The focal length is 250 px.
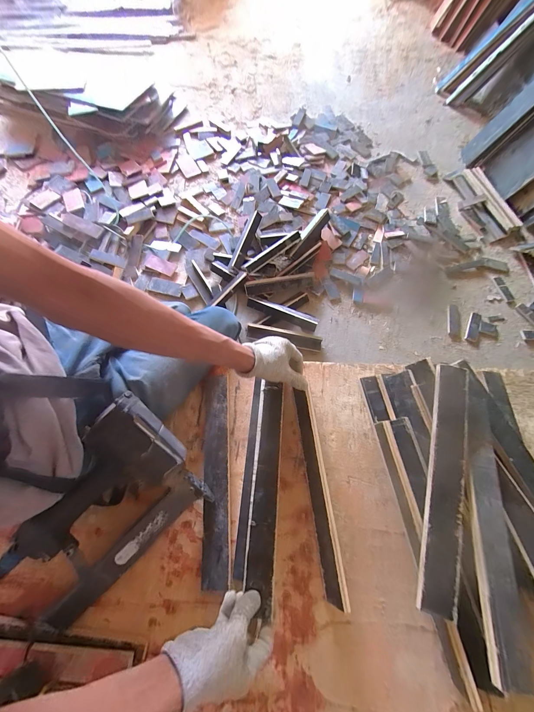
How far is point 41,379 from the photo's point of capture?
347 millimetres

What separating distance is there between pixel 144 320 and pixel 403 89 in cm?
277.8

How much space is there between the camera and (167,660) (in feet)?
0.977

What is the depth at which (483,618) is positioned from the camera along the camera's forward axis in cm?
33.8

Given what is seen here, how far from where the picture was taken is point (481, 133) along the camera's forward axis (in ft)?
5.364

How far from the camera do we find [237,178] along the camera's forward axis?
1815mm

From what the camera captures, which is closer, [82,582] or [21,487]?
[21,487]

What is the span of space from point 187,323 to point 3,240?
0.203m

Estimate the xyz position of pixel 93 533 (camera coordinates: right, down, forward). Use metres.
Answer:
(-0.320, 0.328, 0.470)

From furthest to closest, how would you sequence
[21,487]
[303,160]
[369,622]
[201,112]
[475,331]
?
1. [201,112]
2. [303,160]
3. [475,331]
4. [369,622]
5. [21,487]

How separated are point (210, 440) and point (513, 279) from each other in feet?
5.828

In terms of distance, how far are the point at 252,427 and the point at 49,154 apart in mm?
2689

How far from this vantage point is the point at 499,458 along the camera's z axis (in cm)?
42.9

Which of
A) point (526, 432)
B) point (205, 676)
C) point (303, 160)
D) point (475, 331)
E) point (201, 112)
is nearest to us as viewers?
point (205, 676)

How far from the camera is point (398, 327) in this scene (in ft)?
4.417

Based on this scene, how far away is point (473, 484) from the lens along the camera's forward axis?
39.7 cm

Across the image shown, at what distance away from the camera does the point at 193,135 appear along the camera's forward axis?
6.468ft

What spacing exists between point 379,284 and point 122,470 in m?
1.484

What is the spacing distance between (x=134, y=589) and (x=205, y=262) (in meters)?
1.484

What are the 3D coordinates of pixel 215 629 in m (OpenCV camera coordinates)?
(-0.065, 0.344, 0.319)

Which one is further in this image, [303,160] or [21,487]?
[303,160]

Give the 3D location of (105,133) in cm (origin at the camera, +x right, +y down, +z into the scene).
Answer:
(-117.3, -161.7, 184.4)
